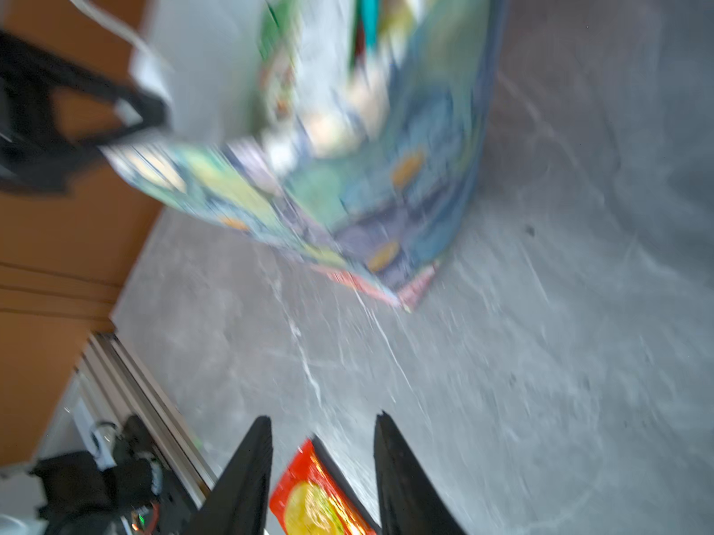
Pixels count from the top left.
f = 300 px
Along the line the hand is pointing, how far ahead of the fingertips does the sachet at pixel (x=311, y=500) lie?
11.4 centimeters.

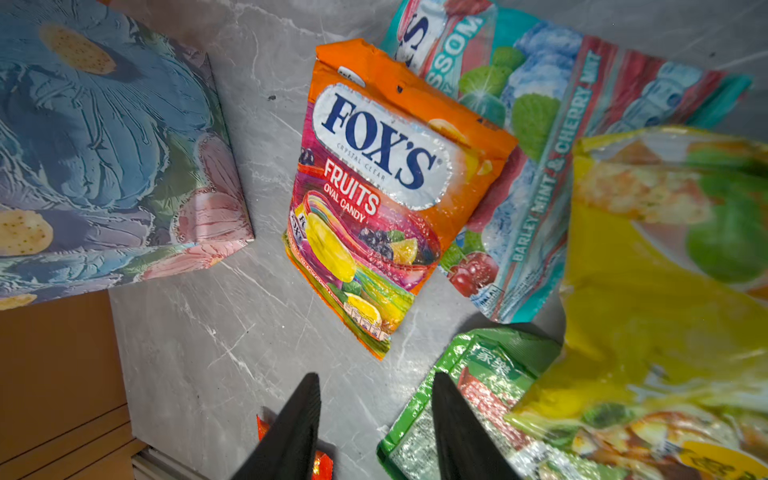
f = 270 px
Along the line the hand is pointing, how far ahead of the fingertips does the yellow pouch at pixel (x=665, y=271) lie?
0.9 centimeters.

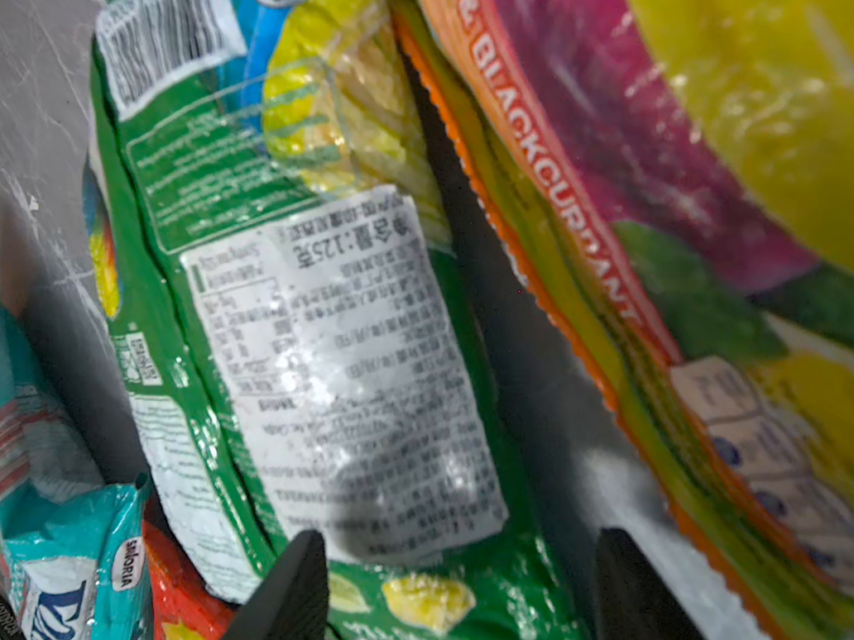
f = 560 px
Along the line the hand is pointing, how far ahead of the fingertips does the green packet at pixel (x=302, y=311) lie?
1.6 centimeters.

